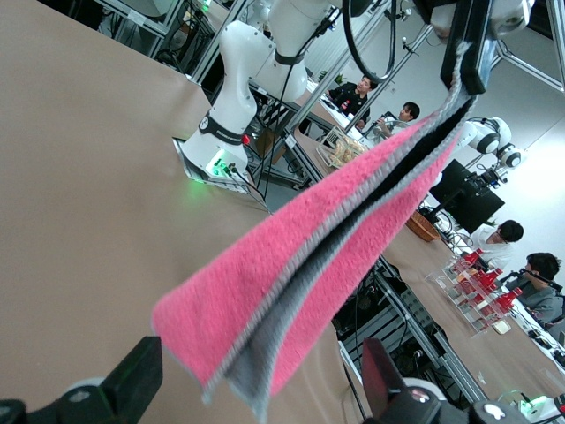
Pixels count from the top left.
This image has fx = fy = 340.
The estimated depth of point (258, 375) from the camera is 0.171 meters.
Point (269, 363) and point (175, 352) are 0.052 meters apart.
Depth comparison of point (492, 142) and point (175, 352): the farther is point (492, 142).
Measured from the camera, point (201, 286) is 0.185 meters away.
